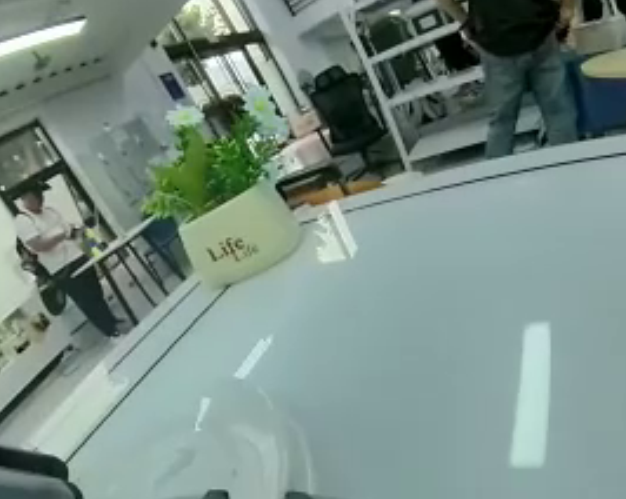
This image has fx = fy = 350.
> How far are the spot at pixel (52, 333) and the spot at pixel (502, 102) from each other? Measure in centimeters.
Best guess: 442.0 cm.
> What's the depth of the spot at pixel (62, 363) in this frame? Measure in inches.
It's about 123.4 in away.
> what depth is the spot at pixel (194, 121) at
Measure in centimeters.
Maybe 33.0 cm.
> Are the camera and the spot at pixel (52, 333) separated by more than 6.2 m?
No.
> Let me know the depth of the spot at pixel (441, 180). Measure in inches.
Somewhere near 14.4 in.
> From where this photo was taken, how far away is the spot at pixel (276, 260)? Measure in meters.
It's about 0.359 m away.
